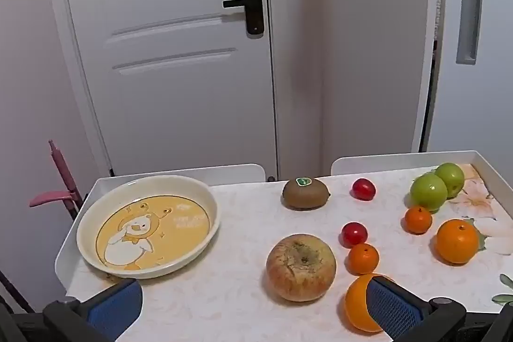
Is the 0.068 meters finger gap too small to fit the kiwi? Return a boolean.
false
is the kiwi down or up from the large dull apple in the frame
up
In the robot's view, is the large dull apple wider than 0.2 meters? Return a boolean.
false
